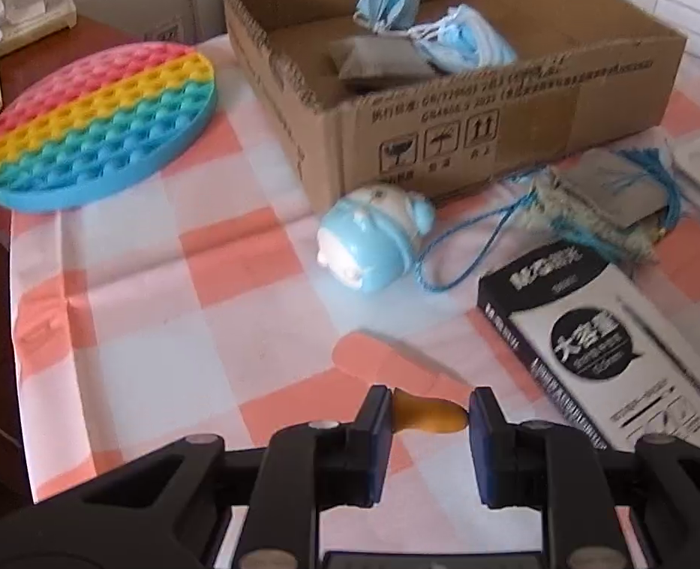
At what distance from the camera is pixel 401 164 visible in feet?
0.889

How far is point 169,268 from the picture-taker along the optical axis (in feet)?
0.934

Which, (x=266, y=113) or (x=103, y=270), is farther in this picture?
(x=266, y=113)

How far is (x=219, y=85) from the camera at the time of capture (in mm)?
405

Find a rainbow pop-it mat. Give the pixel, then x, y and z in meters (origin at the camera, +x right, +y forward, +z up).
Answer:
[101,123], at (-0.180, 0.358, 0.111)

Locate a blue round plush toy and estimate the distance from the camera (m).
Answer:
(374, 235), 0.240 m

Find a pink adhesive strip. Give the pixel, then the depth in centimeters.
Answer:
(376, 355), 24.7 centimeters

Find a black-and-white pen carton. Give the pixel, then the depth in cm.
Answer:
(619, 363), 21.0 cm

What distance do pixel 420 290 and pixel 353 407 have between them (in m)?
0.069

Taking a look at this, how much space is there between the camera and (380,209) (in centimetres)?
24.3

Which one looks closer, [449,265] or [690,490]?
[690,490]

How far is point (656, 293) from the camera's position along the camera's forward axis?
25.6 centimetres

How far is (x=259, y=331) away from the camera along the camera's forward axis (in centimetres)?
25.8

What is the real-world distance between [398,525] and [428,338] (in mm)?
87

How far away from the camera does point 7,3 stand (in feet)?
2.069

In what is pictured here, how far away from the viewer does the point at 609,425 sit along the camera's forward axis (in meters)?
0.194

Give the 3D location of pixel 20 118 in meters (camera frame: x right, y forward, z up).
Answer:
(-0.268, 0.376, 0.127)

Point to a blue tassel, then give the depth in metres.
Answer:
(667, 190), 0.293 metres

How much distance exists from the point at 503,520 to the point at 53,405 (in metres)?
0.204

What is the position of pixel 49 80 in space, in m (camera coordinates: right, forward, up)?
(-0.268, 0.414, 0.171)

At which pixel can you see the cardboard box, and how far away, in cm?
[500,123], 27.9 cm

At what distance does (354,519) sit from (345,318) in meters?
0.095

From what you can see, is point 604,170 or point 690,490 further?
point 604,170
